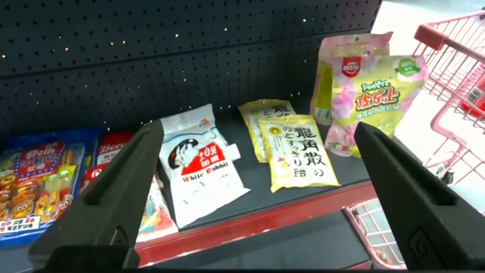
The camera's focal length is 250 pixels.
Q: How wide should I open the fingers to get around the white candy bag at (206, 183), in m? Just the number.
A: 0.120
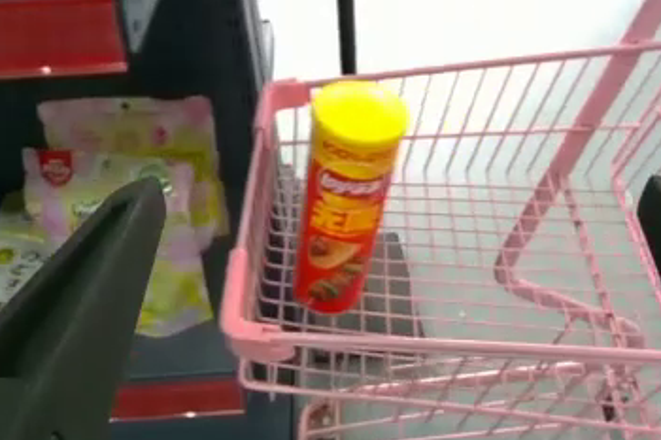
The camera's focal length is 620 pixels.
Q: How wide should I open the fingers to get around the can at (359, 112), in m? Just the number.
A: 0.059
